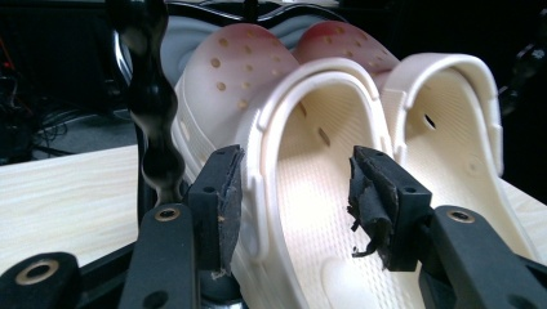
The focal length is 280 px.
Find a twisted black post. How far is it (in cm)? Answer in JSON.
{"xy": [139, 16], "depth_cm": 7.7}
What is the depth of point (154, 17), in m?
0.079
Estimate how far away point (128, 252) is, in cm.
6.8
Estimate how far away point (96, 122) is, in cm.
161.0
